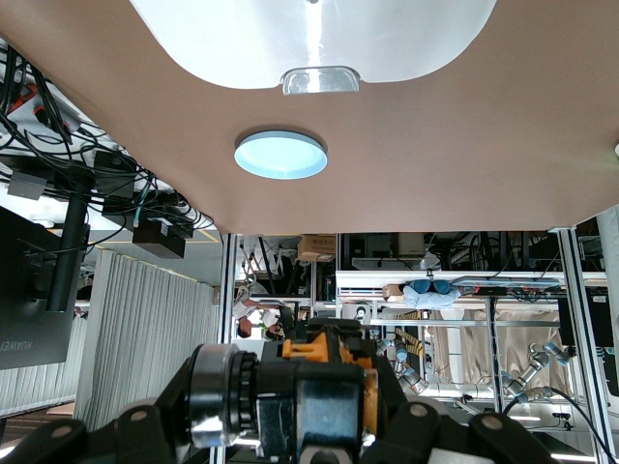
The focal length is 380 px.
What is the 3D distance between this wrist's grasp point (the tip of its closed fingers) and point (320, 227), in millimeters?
1125

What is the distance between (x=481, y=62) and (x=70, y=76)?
1.906ft

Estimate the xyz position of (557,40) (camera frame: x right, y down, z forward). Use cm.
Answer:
(30.7, -24.2, 46.3)

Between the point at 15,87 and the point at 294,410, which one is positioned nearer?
the point at 294,410

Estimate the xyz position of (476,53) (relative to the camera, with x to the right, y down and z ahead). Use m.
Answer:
(0.216, -0.236, 0.487)

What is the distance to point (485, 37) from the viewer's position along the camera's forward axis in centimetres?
46.0

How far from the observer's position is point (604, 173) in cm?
83.3

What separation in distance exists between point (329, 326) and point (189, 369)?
5.7cm

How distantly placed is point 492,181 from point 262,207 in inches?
24.07

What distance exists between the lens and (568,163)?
2.598 ft

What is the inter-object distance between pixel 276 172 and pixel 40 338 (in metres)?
0.696

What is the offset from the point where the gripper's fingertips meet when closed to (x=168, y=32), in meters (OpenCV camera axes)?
(-0.091, -0.203, 0.099)

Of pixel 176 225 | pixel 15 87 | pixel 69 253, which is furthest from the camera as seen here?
pixel 176 225

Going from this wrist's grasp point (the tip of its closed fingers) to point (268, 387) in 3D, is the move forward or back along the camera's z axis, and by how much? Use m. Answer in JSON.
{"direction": "back", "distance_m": 0.040}

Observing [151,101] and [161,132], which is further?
[161,132]

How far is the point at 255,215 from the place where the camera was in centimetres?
116.4

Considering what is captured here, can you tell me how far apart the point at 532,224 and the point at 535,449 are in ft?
4.357

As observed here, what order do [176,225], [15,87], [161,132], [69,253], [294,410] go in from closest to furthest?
[294,410], [15,87], [161,132], [69,253], [176,225]

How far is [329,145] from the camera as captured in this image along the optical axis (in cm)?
73.0

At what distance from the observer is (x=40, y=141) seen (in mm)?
690

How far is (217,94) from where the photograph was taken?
1.892 ft

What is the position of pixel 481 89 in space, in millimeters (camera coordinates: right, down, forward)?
(254, -216, 556)

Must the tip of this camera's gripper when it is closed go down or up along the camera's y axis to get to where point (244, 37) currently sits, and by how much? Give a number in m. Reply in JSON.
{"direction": "up", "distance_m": 0.200}

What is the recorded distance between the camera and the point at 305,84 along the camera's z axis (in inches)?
12.29

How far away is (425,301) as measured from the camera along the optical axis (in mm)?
2488

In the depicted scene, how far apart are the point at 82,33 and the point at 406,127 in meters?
0.498
